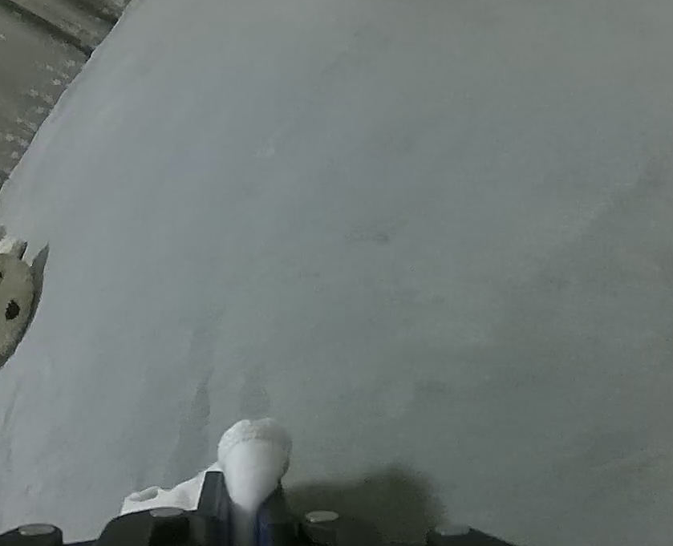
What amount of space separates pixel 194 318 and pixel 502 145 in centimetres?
19.4

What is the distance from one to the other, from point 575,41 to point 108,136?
0.632 m

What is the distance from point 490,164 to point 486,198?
1.5cm

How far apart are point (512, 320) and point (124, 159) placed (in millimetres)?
512

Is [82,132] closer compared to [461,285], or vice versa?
[461,285]

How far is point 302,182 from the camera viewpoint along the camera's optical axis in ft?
1.010

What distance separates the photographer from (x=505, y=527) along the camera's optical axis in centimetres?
14.8

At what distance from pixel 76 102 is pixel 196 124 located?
0.785 m

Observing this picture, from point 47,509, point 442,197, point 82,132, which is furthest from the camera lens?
point 82,132

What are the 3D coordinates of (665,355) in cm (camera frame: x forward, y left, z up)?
(13.9, -8.7, -1.9)

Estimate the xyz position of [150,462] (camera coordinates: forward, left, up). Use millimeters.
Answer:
(289, 96, -98)

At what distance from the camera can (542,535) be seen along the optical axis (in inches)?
5.47

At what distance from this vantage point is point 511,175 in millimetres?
209

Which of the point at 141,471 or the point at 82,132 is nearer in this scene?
the point at 141,471

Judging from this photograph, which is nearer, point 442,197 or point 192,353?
point 442,197

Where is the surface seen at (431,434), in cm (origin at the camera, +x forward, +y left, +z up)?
(18.1, -3.1, -5.0)

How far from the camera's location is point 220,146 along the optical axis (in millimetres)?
415

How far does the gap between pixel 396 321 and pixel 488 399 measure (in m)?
0.054

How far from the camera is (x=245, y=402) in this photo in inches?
10.07

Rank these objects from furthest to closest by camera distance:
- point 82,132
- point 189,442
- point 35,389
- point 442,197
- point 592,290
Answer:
point 82,132 > point 35,389 > point 189,442 > point 442,197 > point 592,290

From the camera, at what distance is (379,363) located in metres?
0.212

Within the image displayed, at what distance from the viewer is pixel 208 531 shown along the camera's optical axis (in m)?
0.094

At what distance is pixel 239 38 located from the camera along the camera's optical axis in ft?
1.650
